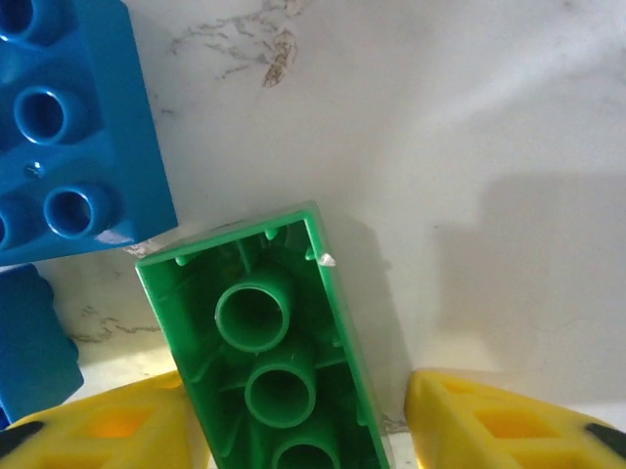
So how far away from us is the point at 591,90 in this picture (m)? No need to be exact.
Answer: 0.08 meters.
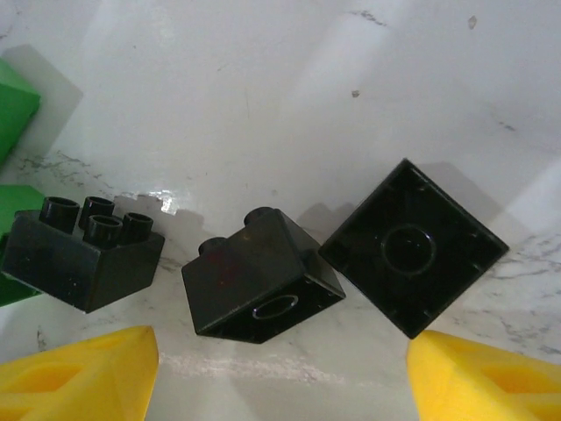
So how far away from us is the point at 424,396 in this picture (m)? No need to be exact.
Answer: 0.08 meters.
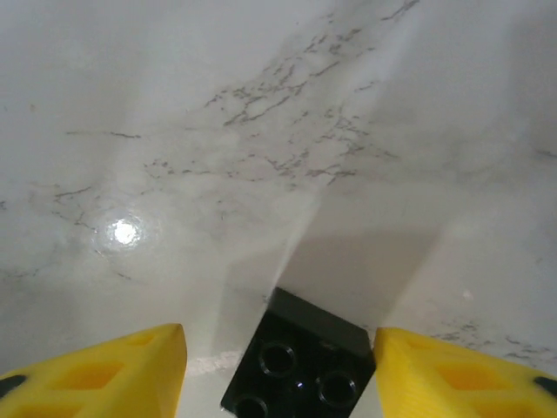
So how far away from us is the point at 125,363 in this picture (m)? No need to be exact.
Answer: 0.07 meters.
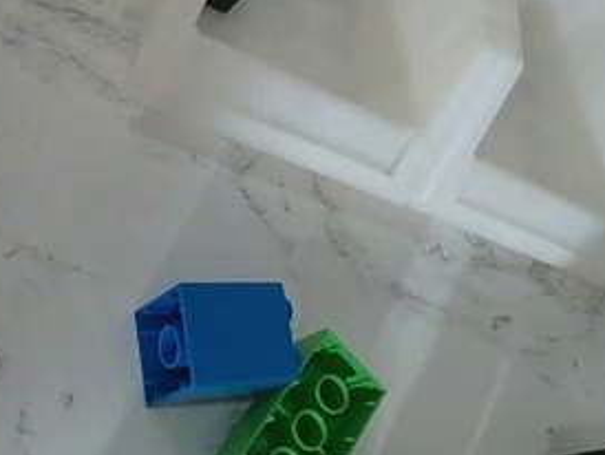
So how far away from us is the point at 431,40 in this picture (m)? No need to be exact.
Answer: 0.34 meters.
